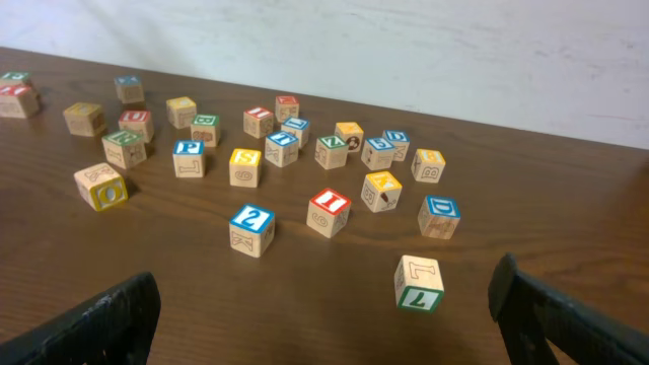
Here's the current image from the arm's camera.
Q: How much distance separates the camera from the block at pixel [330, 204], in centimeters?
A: about 31.2 centimeters
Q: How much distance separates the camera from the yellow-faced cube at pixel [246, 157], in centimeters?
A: about 35.4 centimeters
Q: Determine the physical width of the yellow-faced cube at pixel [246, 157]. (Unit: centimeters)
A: about 3.3 centimeters
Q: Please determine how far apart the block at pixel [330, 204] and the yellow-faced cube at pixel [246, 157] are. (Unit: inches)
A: about 4.3 inches
